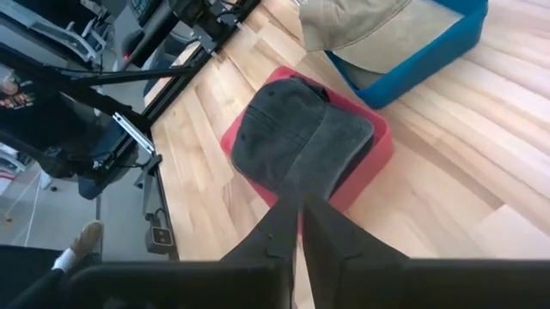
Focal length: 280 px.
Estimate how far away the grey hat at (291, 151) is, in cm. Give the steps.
Actual size ≈ 15.8 cm
Edges: (267, 188), (328, 96)
Size in pixels = √((328 − 267)² + (188 − 96)²) = 110 px
Depth = focal length × actual size / size in pixels = 280 × 15.8 / 110 = 40.2 cm
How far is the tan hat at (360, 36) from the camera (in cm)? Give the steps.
Actual size ≈ 18.4 cm
Edges: (303, 36), (437, 36)
Size in pixels = 437 − 303 = 134 px
Depth = focal length × actual size / size in pixels = 280 × 18.4 / 134 = 38.4 cm
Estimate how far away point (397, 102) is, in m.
0.408
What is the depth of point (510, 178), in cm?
29.8
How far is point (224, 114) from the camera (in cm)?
65.4
